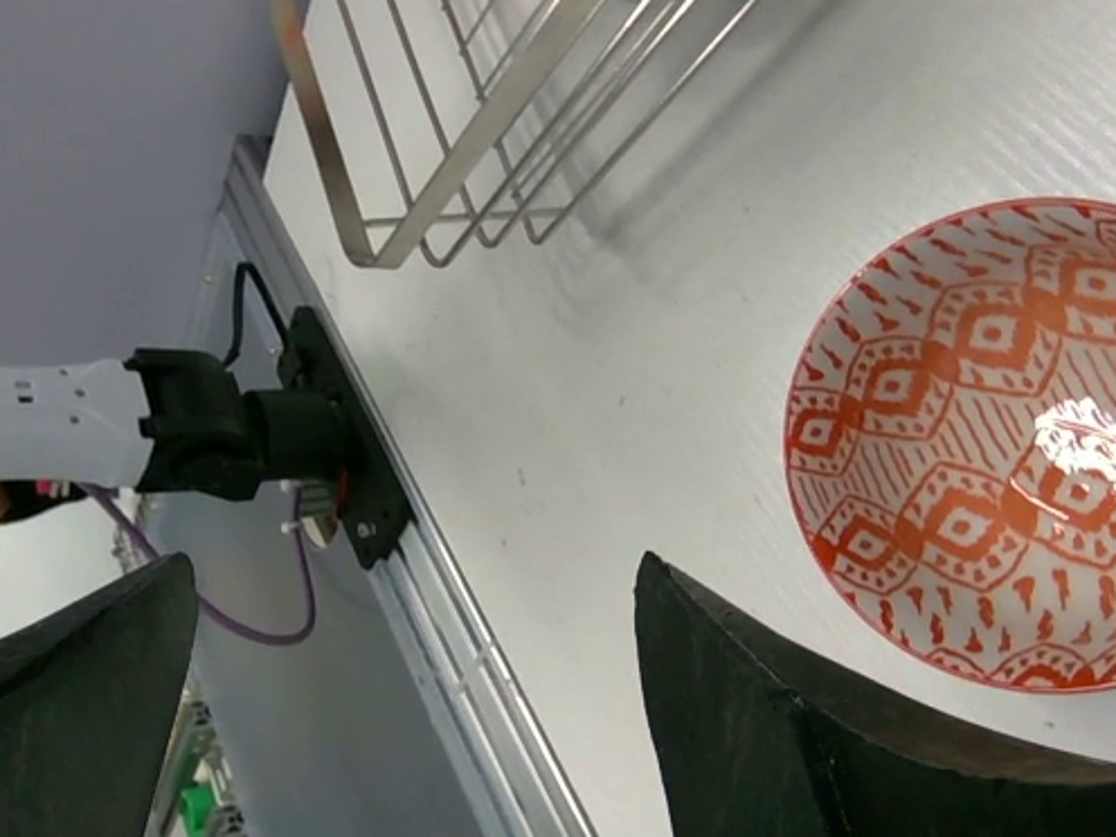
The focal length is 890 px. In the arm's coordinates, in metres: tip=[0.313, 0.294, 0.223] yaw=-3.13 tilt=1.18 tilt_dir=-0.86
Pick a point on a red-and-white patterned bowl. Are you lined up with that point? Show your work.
Red-and-white patterned bowl: at (968, 410)
Spot straight below the gripper: (988, 501)
Offset right in the picture ≈ -0.006 m
Offset up in the picture ≈ 0.026 m
Picture right, in the arm's axes = (cos(yaw), sin(yaw)) = (cos(-3.13), sin(-3.13)) = (-1.000, -0.012)
Picture up, in the arm's axes = (-sin(yaw), cos(yaw)) = (0.012, -1.000)
Move = offset right × picture right + offset up × picture up = -0.006 × (-1.000, -0.012) + 0.026 × (0.012, -1.000) = (0.006, -0.026) m
Target = tip + move = (0.313, 0.294) + (0.006, -0.026) = (0.319, 0.268) m
Length of the move = √(0.006² + (-0.026)²) = 0.027 m
Lined up (within 0.02 m)? 0.027 ≥ 0.02, so no
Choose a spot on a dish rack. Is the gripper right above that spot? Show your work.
Dish rack: at (617, 32)
Spot straight below the gripper: (988, 501)
Offset right in the picture ≈ -0.166 m
Offset up in the picture ≈ 0.183 m
Picture right, in the arm's axes = (cos(yaw), sin(yaw)) = (cos(-3.13), sin(-3.13)) = (-1.000, -0.012)
Picture up, in the arm's axes = (-sin(yaw), cos(yaw)) = (0.012, -1.000)
Move = offset right × picture right + offset up × picture up = -0.166 × (-1.000, -0.012) + 0.183 × (0.012, -1.000) = (0.168, -0.181) m
Target = tip + move = (0.313, 0.294) + (0.168, -0.181) = (0.481, 0.113) m
Length of the move = √(0.168² + (-0.181)²) = 0.247 m
Lined up (within 0.02 m)? 0.247 ≥ 0.02, so no
